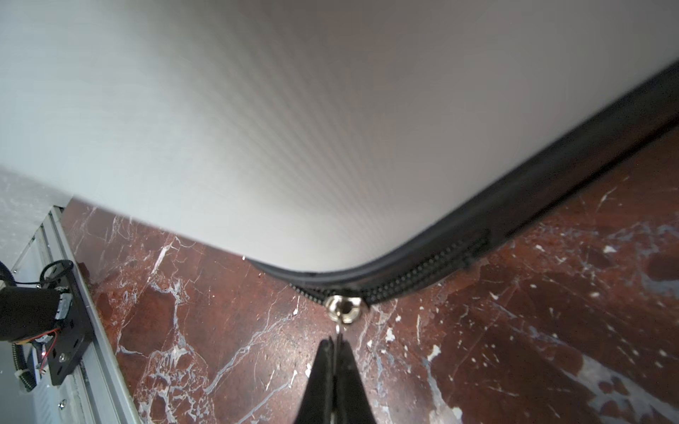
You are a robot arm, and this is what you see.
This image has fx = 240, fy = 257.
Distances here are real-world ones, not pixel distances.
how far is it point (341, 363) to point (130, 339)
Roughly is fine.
roughly 0.33 m
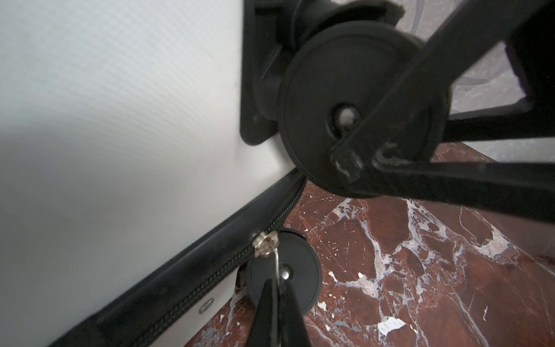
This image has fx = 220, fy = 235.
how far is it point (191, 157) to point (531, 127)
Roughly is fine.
roughly 0.13 m
